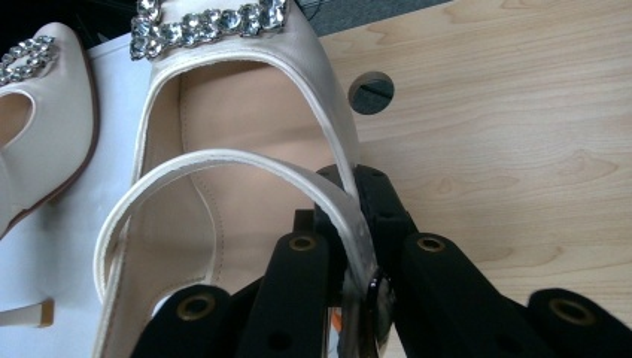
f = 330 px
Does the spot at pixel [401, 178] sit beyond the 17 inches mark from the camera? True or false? False
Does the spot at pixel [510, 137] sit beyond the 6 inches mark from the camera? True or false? True
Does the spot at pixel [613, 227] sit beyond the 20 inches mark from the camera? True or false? False
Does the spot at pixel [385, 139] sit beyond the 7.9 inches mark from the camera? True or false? True
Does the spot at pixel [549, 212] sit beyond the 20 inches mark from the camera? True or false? False
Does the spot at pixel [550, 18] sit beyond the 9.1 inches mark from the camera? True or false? True
